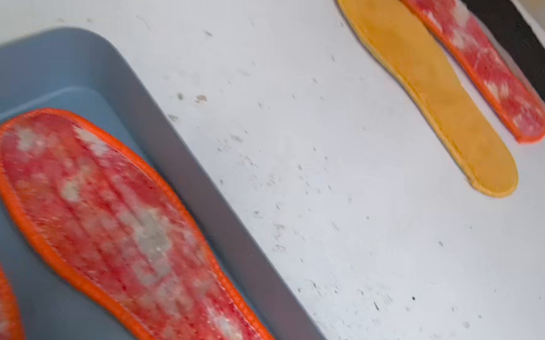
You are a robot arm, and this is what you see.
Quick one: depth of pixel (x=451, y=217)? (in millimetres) The depth is 323 millimetres.
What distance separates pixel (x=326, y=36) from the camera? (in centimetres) Roughly 35.7 centimetres.
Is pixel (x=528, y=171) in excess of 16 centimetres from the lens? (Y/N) Y
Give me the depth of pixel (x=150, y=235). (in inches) About 8.8 inches.
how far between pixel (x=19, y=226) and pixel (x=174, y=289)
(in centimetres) About 8.4 centimetres apart.
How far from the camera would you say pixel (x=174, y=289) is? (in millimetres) Close to 217 millimetres.
